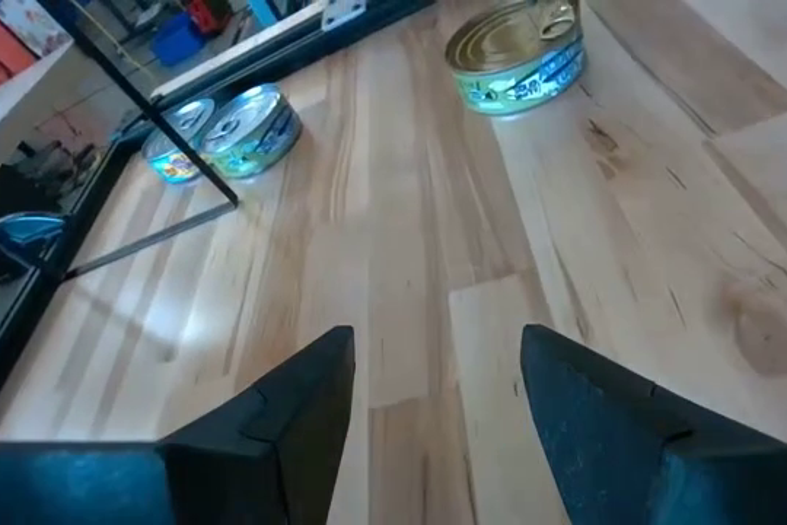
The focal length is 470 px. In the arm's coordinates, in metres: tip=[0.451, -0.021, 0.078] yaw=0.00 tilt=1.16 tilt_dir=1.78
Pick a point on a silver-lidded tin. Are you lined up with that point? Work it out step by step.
Silver-lidded tin: pixel (188, 117)
Going straight down, the gripper lands at: (535, 472)
Offset right in the picture ≈ -0.260 m
Offset up in the picture ≈ 0.362 m
Picture right, in the arm's axes = (cos(yaw), sin(yaw)) = (cos(0.00), sin(0.00)) = (1.000, 0.000)
Picture up, in the arm's axes = (-sin(yaw), cos(yaw)) = (0.000, 1.000)
Move = offset right × picture right + offset up × picture up = -0.260 × (1.000, 0.000) + 0.362 × (0.000, 1.000) = (-0.260, 0.362) m
Target = tip + move = (0.451, -0.021) + (-0.260, 0.362) = (0.191, 0.341) m
Distance to move = √((-0.260)² + 0.362²) = 0.446 m
Lined up (within 0.02 m)? 0.446 ≥ 0.02, so no
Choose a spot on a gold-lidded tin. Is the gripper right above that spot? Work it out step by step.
Gold-lidded tin: pixel (509, 78)
Going straight down, the gripper lands at: (535, 472)
Offset right in the picture ≈ 0.034 m (measured parallel to the ground, though from here the point appears left of the landing spot)
Offset up in the picture ≈ 0.212 m
Picture right, in the arm's axes = (cos(yaw), sin(yaw)) = (cos(0.00), sin(0.00)) = (1.000, 0.000)
Picture up, in the arm's axes = (-sin(yaw), cos(yaw)) = (0.000, 1.000)
Move = offset right × picture right + offset up × picture up = 0.034 × (1.000, 0.000) + 0.212 × (0.000, 1.000) = (0.034, 0.212) m
Target = tip + move = (0.451, -0.021) + (0.034, 0.212) = (0.485, 0.191) m
Distance to move = √(0.034² + 0.212²) = 0.215 m
Lined up (within 0.02 m)? 0.215 ≥ 0.02, so no
